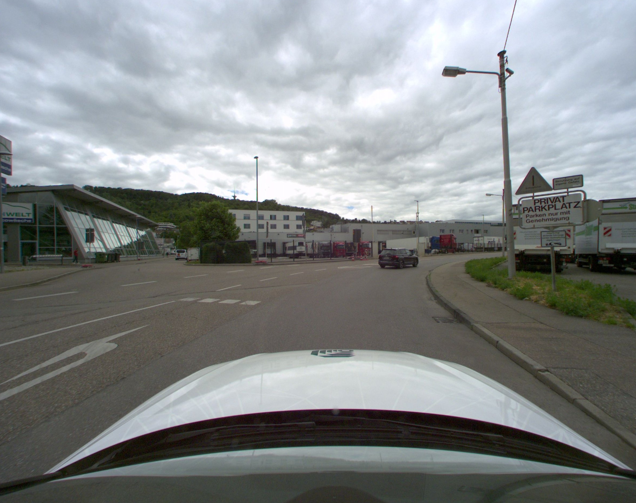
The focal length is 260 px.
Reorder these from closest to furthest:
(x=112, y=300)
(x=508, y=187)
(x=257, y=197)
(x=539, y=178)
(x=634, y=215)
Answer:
1. (x=539, y=178)
2. (x=112, y=300)
3. (x=508, y=187)
4. (x=634, y=215)
5. (x=257, y=197)

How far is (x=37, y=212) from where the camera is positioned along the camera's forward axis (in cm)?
3184

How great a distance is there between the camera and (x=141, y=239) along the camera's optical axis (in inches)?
2469

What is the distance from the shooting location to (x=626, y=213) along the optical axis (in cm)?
1156

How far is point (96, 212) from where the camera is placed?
1697 inches

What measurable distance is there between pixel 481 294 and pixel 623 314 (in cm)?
327

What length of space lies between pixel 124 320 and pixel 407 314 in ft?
21.1

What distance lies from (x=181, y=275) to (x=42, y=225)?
3034 cm

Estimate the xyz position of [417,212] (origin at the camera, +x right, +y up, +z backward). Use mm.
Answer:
(16729, 6490, -43165)

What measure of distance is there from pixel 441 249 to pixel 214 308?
50009mm

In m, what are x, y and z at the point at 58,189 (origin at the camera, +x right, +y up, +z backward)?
(-30.55, 7.23, -32.18)

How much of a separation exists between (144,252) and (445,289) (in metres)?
66.4

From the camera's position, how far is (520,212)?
729 centimetres

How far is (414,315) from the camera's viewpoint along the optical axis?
6.27 meters

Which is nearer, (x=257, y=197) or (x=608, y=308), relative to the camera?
(x=608, y=308)

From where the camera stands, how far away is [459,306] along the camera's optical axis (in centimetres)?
656

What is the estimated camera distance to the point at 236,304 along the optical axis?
7394 millimetres

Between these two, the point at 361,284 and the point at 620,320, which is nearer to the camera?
the point at 620,320

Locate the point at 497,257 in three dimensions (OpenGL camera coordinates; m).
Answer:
(17.97, -0.59, -25.26)

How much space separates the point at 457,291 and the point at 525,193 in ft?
11.5

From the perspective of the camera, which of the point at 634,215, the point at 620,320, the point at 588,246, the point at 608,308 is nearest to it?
the point at 620,320

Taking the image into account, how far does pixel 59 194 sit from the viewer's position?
3277 cm

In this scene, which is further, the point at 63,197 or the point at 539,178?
the point at 63,197
